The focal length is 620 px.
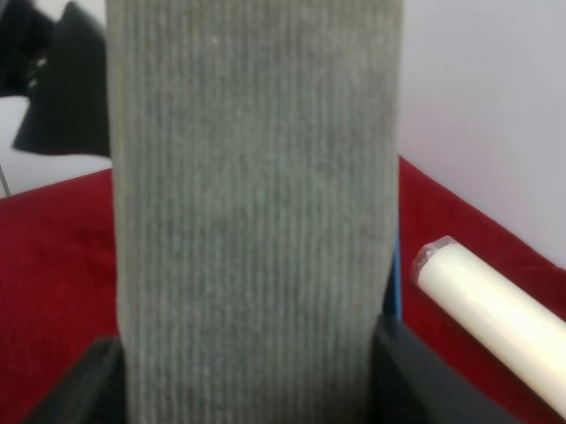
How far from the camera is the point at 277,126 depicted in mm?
104

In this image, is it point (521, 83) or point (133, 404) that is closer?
point (133, 404)

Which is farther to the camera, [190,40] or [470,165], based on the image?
[470,165]

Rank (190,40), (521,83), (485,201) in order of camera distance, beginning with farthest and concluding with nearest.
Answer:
(485,201) > (521,83) > (190,40)

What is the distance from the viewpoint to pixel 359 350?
0.111m

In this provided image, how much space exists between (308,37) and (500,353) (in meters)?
0.398

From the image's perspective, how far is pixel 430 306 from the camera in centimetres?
50.3

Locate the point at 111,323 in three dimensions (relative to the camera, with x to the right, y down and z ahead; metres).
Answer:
(-0.138, 0.090, 0.497)

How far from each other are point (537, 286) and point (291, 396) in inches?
18.37

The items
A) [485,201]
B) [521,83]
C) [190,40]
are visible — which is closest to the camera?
[190,40]

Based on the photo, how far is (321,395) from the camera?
0.364ft

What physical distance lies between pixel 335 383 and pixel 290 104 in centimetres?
5.0

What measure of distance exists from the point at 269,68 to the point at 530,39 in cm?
47.6

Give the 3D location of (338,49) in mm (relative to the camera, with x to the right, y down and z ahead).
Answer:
(9, -27, 103)

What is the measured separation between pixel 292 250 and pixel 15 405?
0.399 m

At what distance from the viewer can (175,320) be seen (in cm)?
10.7

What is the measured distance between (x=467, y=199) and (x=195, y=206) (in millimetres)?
570

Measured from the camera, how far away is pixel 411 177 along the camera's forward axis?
0.677m

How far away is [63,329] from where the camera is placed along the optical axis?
49.2cm

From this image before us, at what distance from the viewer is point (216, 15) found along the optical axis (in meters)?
0.101

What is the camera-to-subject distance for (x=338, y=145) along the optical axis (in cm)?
10.6

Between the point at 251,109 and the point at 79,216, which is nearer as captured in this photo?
the point at 251,109

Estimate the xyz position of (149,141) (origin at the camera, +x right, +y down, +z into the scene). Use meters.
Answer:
(-0.022, -0.012, 0.103)
